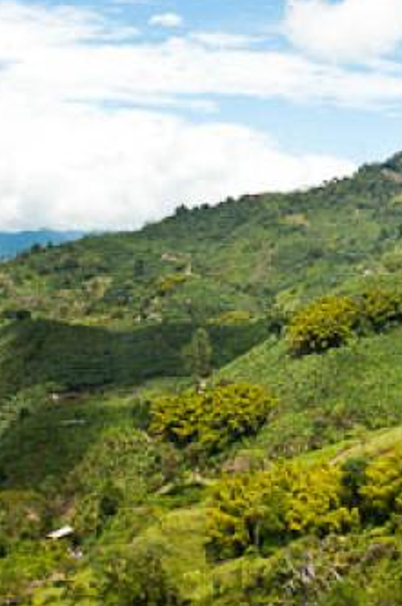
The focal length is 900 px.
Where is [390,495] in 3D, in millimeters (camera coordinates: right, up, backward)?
(13553, -13868, -63729)

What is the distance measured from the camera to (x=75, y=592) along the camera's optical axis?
235 feet

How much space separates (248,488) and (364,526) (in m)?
11.0

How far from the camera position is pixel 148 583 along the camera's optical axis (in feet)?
201

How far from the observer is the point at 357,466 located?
6900 centimetres

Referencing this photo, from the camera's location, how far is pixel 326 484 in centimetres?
6843

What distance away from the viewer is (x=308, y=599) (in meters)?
55.7

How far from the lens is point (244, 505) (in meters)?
71.8

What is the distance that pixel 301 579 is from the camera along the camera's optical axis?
58.6 meters

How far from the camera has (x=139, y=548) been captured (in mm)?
70009

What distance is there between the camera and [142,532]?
81.8 m

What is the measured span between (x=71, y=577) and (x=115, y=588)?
17175 millimetres

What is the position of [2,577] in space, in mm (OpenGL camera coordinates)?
(-16485, -23311, -79401)

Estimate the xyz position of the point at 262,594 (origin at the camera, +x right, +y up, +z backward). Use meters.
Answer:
(4.24, -19.44, -60.57)

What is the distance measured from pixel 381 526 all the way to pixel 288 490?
29.8 ft
